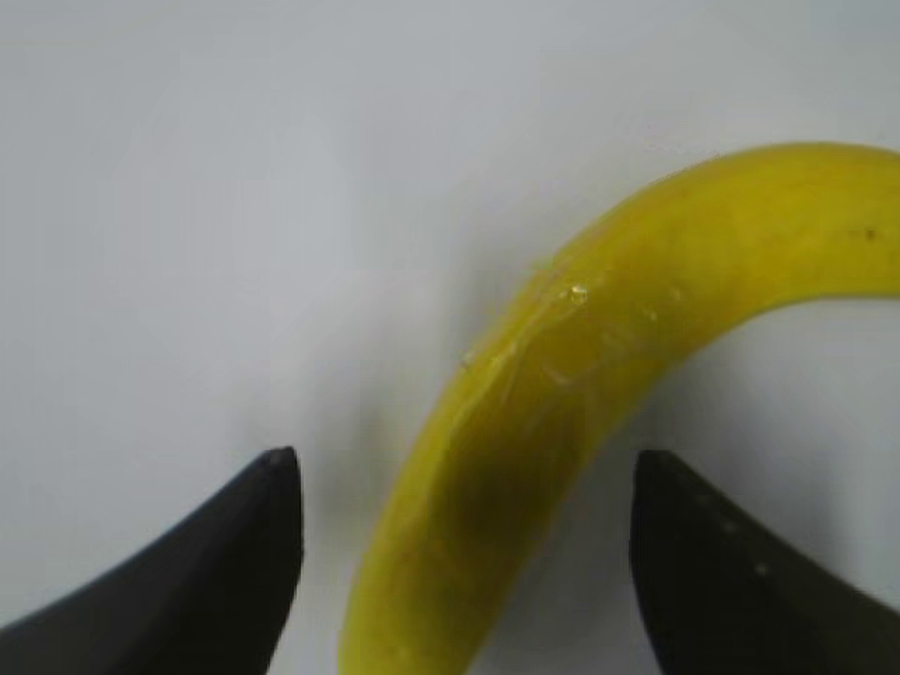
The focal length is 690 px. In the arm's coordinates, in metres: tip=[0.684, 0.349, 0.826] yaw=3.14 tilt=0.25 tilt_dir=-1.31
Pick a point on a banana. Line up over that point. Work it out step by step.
Banana: pixel (591, 381)
Where the gripper would land: (471, 464)
Gap right in the image ≈ 0.024 m
Gap up in the image ≈ 0.017 m
Image right, in the arm's axes = (cos(yaw), sin(yaw)) = (cos(3.14), sin(3.14)) = (-1.000, 0.002)
Image up, in the arm's axes = (-sin(yaw), cos(yaw)) = (-0.002, -1.000)
Move = gap right · image right + gap up · image up = 0.024 · (-1.000, 0.002) + 0.017 · (-0.002, -1.000) = (-0.024, -0.017) m
Goal = tip + move = (0.684, 0.349) + (-0.024, -0.017) = (0.660, 0.332) m
Length of the move = √((-0.024)² + (-0.017)²) = 0.029 m
Lined up before moving (within 0.02 m)? 0.029 ≥ 0.02, so no
